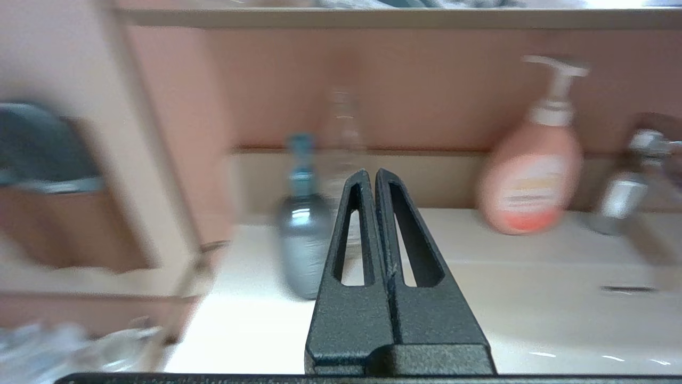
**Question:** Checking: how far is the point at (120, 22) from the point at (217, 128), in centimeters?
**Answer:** Roughly 15.1 centimeters

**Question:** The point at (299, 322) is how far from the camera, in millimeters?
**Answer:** Roughly 418 millimeters

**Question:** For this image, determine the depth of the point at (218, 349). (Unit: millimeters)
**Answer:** Roughly 390 millimeters

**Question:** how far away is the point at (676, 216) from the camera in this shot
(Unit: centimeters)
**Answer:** Roughly 46.2 centimeters

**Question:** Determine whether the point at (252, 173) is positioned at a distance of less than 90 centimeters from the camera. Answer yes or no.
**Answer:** Yes

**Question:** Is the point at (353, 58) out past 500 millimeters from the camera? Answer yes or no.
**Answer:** No

